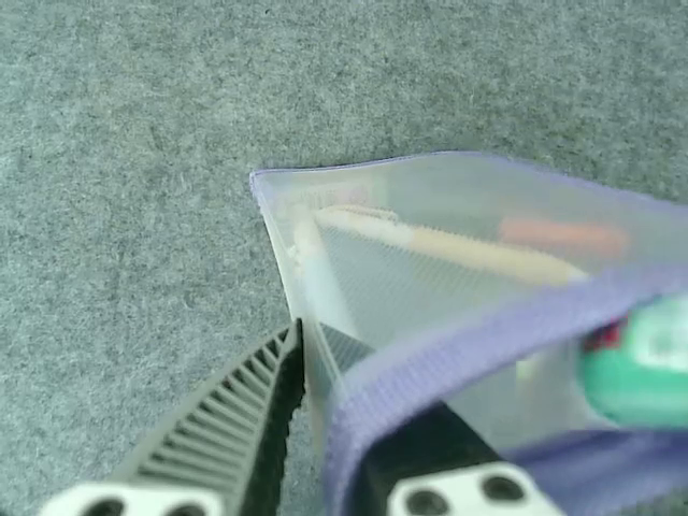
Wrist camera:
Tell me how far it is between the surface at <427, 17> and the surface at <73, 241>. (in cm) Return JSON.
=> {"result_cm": 24.4}
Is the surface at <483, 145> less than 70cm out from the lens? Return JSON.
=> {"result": true}
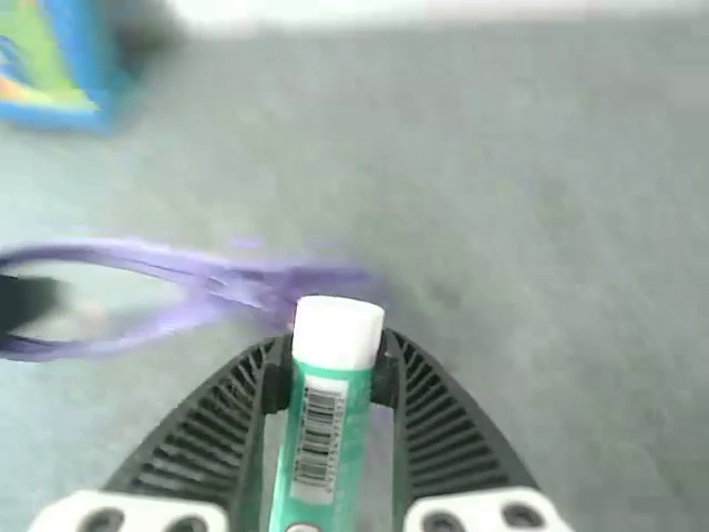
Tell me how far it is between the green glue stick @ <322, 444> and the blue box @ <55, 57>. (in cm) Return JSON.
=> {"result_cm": 56.1}
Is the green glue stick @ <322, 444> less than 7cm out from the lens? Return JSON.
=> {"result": false}
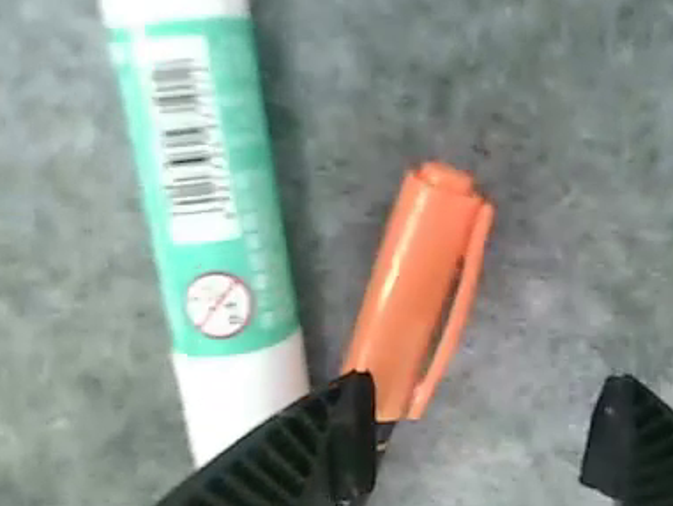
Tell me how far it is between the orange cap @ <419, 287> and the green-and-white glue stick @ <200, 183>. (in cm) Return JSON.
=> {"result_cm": 3.8}
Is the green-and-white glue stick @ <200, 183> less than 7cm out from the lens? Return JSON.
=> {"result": false}
